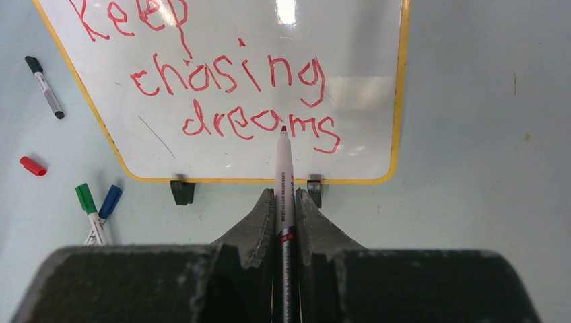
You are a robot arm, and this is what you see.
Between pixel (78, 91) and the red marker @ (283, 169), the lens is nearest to the red marker @ (283, 169).
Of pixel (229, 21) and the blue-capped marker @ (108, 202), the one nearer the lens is pixel (229, 21).
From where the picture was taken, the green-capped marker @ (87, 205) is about 35 centimetres away.
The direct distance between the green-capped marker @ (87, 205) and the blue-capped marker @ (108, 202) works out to 2 centimetres.
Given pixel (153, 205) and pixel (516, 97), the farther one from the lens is pixel (153, 205).
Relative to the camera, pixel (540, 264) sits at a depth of 25 centimetres.
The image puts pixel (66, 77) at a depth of 44 centimetres.
